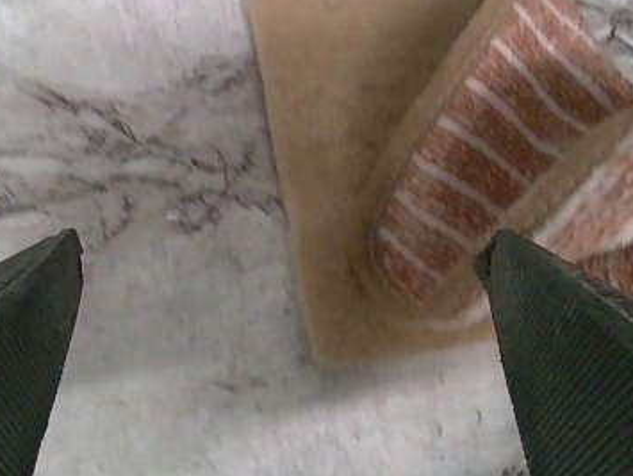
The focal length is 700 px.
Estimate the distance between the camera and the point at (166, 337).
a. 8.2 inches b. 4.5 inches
a. 8.2 inches

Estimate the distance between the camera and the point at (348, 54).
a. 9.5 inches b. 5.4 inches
a. 9.5 inches

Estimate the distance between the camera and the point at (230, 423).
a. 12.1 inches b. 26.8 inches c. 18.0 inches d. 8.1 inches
d. 8.1 inches

